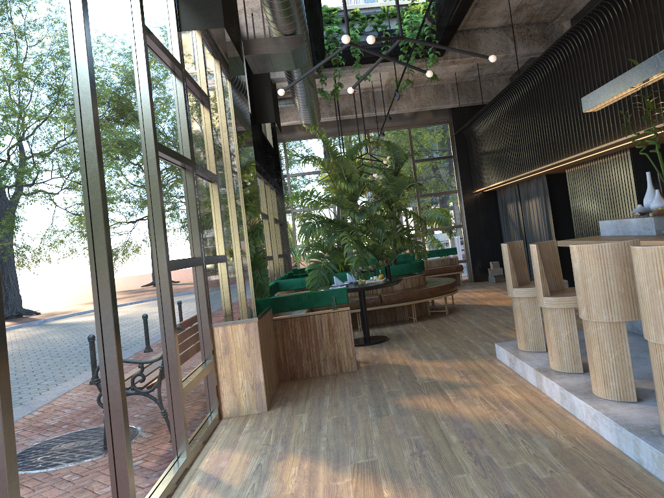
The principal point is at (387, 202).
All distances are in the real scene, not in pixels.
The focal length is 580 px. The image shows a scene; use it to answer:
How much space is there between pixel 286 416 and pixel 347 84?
8214 mm

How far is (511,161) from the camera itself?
1032 cm

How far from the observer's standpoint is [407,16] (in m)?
8.87

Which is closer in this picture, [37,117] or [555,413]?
[37,117]

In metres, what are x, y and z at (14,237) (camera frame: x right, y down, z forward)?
(-1.39, 0.13, 2.15)

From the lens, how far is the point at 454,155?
13.4 m

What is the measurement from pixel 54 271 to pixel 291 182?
10758 mm

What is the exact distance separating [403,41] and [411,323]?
164 inches

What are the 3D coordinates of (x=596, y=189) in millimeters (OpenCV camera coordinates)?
(2986, -189, 8189)

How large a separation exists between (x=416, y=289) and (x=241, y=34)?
4493mm

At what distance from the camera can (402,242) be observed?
10245 millimetres

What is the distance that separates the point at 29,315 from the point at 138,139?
1.74 m

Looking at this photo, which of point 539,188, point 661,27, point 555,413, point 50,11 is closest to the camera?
point 50,11

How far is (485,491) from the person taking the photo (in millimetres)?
2879

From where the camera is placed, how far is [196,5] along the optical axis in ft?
16.2

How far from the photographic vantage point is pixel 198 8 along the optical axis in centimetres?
495

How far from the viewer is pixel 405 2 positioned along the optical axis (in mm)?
9387

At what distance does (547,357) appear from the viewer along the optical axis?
15.8 feet

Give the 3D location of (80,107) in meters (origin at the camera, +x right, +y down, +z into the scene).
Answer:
(-1.53, -0.48, 2.87)

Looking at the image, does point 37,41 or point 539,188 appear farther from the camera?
point 539,188

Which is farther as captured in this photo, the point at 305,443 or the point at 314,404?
the point at 314,404

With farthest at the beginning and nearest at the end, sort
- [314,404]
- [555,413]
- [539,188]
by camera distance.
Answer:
[539,188] > [314,404] > [555,413]

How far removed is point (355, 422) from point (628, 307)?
2.09 meters
